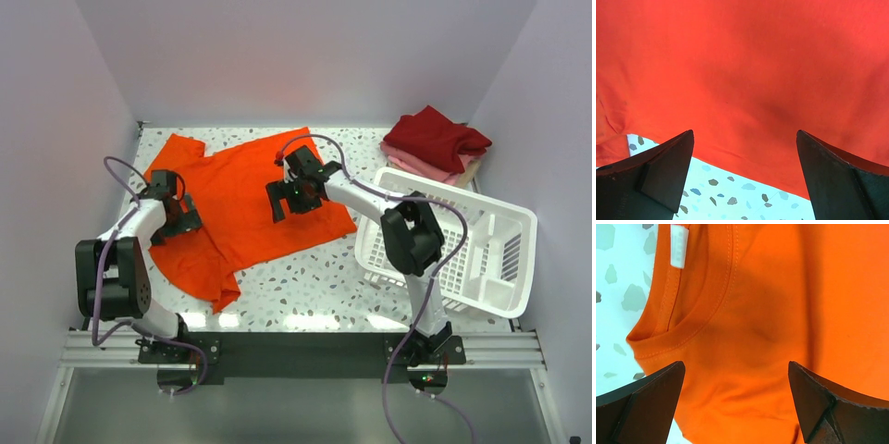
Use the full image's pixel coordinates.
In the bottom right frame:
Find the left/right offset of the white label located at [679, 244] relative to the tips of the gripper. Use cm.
3.9 cm to the left.
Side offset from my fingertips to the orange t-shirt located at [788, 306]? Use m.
0.046 m to the right.
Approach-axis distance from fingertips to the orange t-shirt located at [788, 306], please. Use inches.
~1.7 in.
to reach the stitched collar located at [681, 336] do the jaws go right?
No.
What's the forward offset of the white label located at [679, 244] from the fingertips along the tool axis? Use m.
~0.053 m.
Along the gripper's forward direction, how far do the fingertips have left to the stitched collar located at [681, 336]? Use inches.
~1.1 in.
